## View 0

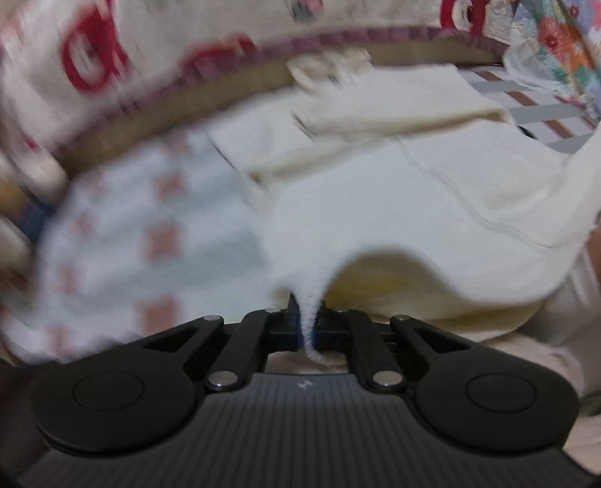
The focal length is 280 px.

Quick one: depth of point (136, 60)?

17.0 inches.

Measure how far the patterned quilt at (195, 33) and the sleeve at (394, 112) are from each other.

17.4 inches.

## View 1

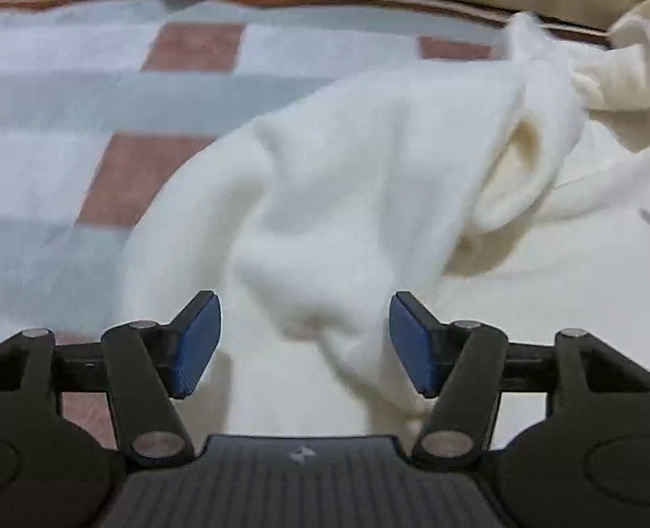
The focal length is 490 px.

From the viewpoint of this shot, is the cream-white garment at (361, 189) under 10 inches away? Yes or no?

Yes.

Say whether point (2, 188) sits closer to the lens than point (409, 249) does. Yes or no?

No.

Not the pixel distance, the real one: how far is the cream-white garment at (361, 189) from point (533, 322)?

4.5 inches.

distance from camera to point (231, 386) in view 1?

8.2 inches.

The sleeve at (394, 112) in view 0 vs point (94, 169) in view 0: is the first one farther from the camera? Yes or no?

No.

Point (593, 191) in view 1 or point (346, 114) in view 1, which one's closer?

Point (346, 114) in view 1.

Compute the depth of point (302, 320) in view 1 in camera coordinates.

8.4 inches.

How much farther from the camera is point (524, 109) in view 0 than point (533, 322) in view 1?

8.7 inches.

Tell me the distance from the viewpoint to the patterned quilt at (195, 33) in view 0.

17.6 inches.

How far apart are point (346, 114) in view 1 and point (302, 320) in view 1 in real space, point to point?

3.6 inches.

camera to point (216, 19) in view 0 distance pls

17.1 inches.

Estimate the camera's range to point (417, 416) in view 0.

1.8 inches.

